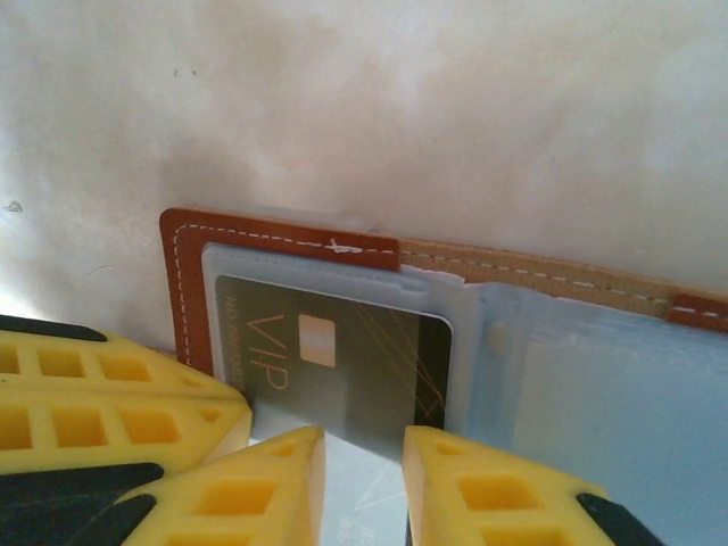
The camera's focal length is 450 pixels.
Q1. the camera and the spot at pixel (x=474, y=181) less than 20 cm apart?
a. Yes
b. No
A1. a

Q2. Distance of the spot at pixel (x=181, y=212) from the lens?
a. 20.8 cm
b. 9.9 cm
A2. b

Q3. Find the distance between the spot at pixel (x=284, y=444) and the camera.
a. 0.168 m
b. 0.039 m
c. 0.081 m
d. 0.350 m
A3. c

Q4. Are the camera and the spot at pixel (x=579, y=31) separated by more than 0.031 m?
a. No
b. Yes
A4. b

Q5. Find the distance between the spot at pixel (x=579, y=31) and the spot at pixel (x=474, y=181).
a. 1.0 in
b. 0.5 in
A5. a

